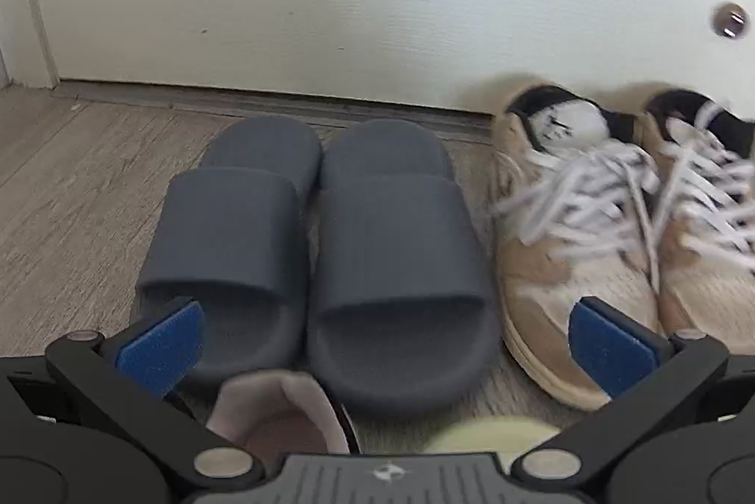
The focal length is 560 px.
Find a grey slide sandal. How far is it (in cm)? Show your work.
Pixel: (402, 333)
Opposite edges: (316, 268), (489, 268)
Size in the image = 489 - 316 = 173 px
Real size ≈ 10.5 cm
Distance = focal length * real size / size in the image = 560 * 10.5 / 173 = 34.0 cm
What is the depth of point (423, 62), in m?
0.511
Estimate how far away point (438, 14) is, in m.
0.477
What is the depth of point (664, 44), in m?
0.436
